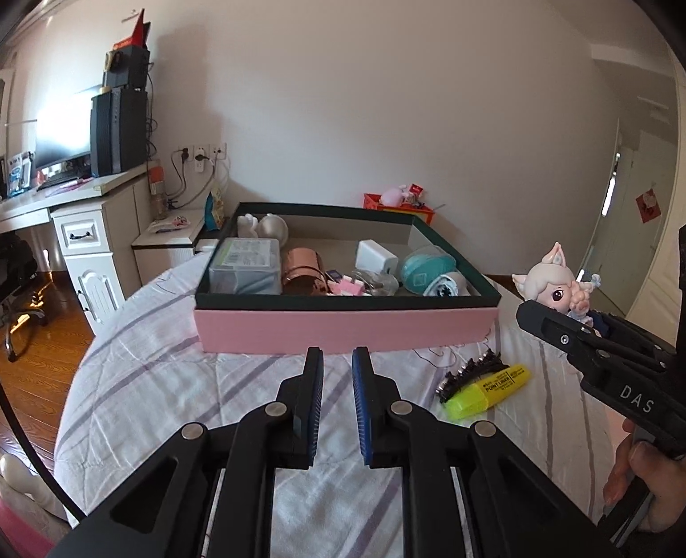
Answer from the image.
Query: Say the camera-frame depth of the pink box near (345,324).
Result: 8.4 in
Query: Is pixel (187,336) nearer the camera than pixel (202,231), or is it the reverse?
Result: pixel (187,336)
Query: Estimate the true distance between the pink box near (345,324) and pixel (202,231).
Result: 44.2 in
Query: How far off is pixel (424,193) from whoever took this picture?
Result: 58.4 in
